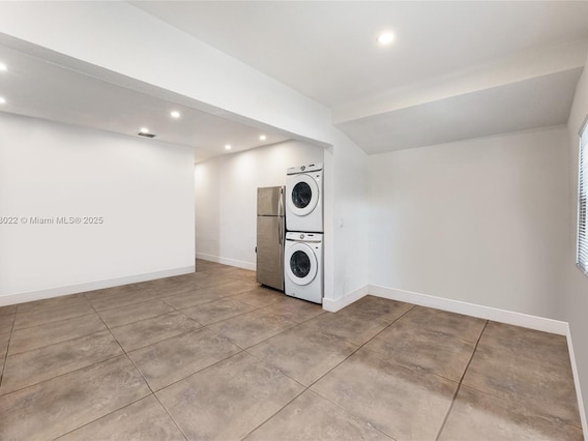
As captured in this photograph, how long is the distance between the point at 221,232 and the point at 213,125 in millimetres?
3119

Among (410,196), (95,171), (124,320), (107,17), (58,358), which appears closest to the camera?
(107,17)

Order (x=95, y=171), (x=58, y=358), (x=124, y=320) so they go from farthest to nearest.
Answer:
(x=95, y=171) → (x=124, y=320) → (x=58, y=358)

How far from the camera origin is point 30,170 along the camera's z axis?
3872 mm

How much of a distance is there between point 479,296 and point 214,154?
5888 millimetres

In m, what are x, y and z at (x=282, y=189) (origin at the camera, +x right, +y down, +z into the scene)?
(-0.19, -0.52, 4.31)

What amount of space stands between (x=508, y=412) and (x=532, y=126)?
2891 mm

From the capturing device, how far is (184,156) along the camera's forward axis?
5.50m

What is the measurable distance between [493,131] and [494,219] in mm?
1075

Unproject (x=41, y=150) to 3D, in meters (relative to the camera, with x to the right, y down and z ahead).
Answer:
(-3.81, -1.06, 3.96)

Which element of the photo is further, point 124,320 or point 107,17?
point 124,320

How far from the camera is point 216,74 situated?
85.8 inches

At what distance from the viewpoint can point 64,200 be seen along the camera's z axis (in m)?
4.14

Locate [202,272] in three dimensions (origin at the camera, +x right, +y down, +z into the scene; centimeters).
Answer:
(-200, 115, 561)

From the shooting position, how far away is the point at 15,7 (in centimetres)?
132

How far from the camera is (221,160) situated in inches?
254

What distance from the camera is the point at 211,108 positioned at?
2194 mm

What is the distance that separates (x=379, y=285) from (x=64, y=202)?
521 cm

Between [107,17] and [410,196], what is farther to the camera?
[410,196]

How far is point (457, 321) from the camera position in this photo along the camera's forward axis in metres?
3.08

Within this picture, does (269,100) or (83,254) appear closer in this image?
(269,100)

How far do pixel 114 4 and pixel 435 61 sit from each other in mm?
2490

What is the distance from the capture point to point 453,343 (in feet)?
8.41
